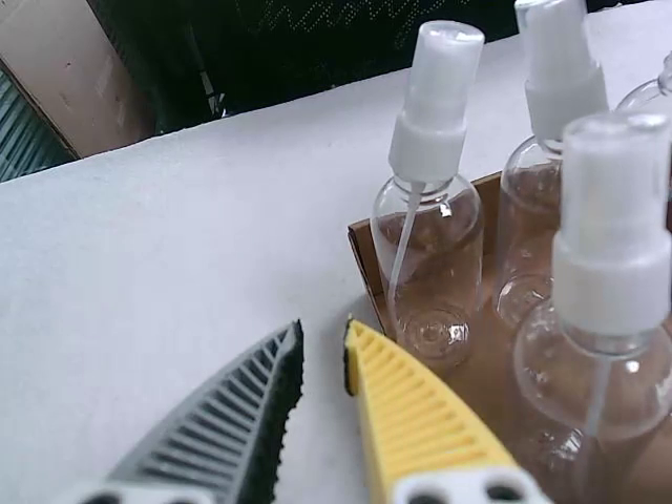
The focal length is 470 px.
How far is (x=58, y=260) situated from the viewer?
1.090 ft

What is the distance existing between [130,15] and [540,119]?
1397 mm

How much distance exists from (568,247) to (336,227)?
20.5 cm

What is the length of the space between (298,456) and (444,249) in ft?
0.370

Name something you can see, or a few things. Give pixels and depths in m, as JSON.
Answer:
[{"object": "capped bottle", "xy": [429, 236], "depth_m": 0.165}, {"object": "box", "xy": [362, 245], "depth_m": 0.226}]

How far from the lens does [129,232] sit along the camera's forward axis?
337mm

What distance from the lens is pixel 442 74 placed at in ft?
0.426

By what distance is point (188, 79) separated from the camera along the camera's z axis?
1.569 m

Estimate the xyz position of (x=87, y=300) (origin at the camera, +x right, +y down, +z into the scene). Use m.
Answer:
(-0.158, 0.030, 0.300)

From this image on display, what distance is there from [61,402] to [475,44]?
10.27 inches

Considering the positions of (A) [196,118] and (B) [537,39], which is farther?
(A) [196,118]

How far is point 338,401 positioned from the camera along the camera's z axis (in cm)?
22.1

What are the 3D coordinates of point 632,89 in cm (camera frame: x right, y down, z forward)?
(20.1, -11.2, 32.4)

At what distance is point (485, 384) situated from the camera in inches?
8.51

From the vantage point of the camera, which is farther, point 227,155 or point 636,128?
point 227,155

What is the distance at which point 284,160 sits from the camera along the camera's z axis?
0.355 m

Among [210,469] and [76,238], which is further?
[76,238]

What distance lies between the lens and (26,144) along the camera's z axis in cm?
90.1
